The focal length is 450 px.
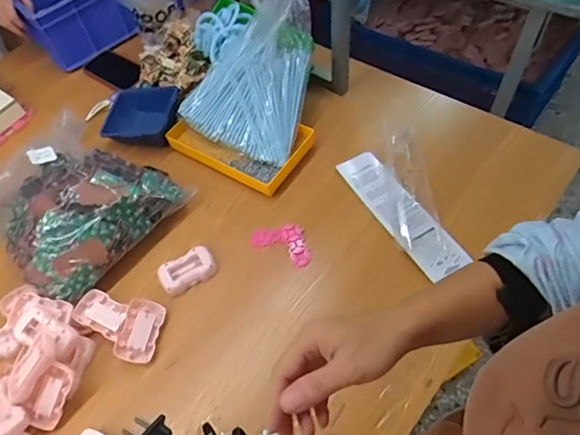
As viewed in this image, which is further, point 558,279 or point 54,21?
point 54,21

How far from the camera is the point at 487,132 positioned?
0.824 meters

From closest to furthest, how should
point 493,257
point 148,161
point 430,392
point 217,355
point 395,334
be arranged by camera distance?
1. point 395,334
2. point 493,257
3. point 430,392
4. point 217,355
5. point 148,161

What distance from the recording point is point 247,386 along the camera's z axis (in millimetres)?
599

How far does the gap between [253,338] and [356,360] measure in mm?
356

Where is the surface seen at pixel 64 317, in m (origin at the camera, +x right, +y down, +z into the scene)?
(-0.332, 0.148, 0.643)

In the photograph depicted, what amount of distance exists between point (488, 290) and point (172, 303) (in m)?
0.464

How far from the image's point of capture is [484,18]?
1559 mm

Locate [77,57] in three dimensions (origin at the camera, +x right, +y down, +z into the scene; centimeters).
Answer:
(-48.7, -36.5, 100.0)

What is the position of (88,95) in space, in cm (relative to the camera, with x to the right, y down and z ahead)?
(-44.1, -26.7, 95.9)

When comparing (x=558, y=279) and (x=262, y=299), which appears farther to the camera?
(x=262, y=299)

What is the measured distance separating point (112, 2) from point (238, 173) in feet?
1.572

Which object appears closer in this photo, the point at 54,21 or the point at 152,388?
the point at 152,388

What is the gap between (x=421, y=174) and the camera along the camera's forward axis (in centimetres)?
77.7

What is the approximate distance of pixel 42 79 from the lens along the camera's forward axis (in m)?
0.996

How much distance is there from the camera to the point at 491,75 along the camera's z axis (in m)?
1.412

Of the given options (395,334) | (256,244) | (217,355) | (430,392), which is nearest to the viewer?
(395,334)

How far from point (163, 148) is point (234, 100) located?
0.175 meters

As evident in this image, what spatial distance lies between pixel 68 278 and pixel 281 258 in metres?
0.325

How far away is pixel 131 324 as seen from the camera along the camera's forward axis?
2.105 feet

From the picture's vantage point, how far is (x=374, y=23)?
164.2 centimetres

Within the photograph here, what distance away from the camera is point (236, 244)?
72.5 centimetres

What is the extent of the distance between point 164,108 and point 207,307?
43.5cm
